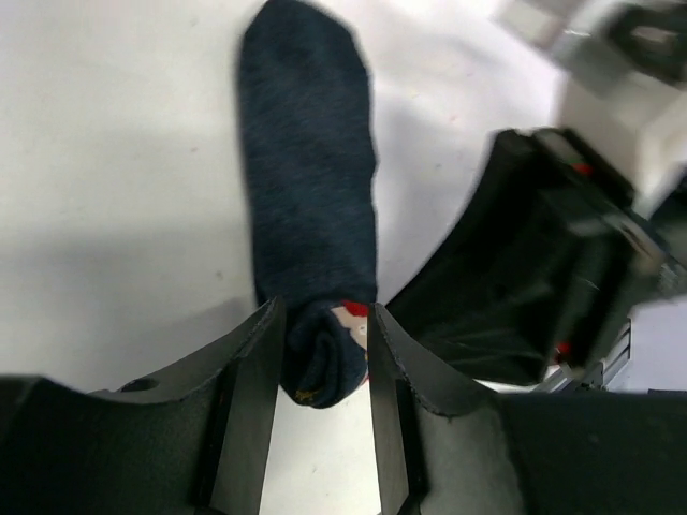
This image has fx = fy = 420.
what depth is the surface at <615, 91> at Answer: 13.0 centimetres
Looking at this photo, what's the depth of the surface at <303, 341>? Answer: 18.1 centimetres
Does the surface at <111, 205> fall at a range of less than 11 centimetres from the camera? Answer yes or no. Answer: No
